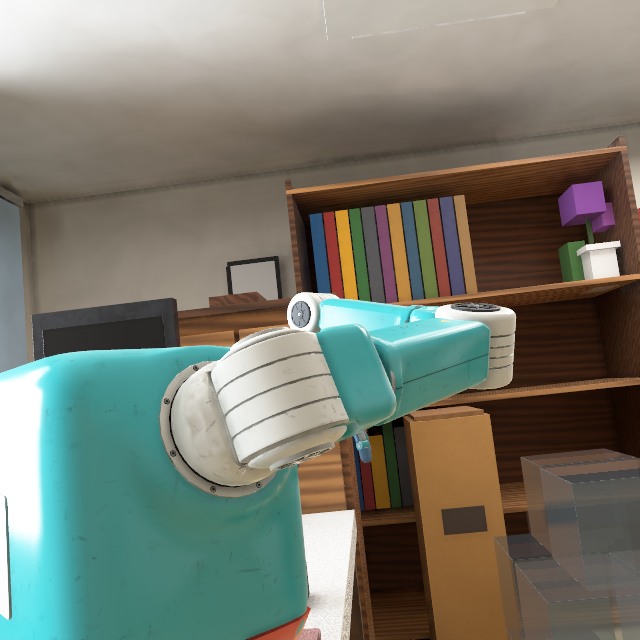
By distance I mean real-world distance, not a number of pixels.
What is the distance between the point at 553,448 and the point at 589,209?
4.434 feet

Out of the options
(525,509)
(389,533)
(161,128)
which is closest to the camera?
(525,509)

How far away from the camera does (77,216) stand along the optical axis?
419.3 cm

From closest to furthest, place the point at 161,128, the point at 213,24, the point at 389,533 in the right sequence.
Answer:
the point at 213,24, the point at 161,128, the point at 389,533

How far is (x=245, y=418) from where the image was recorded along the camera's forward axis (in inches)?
18.49

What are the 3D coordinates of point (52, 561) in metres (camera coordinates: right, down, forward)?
(-0.202, 0.183, 0.464)

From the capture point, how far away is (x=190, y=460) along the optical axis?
1.619 ft

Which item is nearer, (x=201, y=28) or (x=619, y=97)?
(x=201, y=28)

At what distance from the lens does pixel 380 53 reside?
2.793 m

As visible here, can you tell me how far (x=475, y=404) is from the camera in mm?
3568

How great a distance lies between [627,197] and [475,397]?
123.7 centimetres

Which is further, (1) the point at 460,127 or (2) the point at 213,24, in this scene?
(1) the point at 460,127

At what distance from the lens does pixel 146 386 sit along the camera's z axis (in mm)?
511

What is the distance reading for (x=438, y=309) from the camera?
2.395ft

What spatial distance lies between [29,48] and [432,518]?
2474 millimetres

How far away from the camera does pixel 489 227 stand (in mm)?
3669

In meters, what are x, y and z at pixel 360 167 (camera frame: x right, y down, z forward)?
(0.269, -1.012, 4.076)

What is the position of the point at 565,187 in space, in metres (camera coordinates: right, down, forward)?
(1.419, -0.766, 3.551)

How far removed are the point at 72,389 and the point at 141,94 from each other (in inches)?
109.11

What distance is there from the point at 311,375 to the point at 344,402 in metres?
0.037

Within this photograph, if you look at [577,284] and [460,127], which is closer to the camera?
[577,284]

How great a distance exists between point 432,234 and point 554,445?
1428 millimetres

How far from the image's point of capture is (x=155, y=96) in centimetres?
295.7
